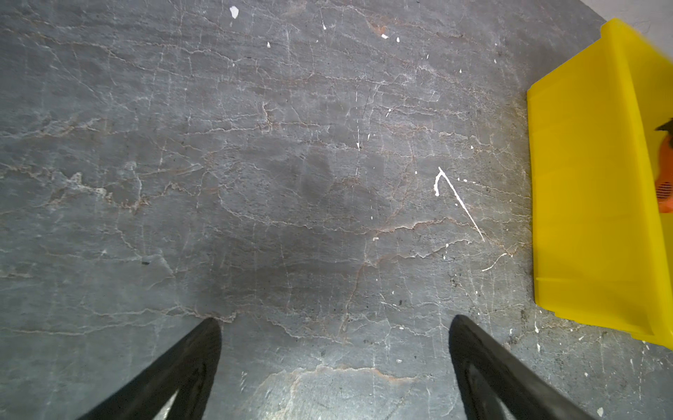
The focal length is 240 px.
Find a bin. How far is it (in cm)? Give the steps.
Location: (599, 104)
Edge pixels: (600, 38), (600, 326)
Span in the image = 326 − 38 = 288 px
Physical span ≈ 22.1 cm
Depth = focal length × physical span ÷ span in the image = 240 × 22.1 ÷ 288 = 18.4 cm
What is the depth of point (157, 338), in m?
0.12
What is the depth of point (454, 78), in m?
0.24
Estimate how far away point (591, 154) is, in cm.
18.7
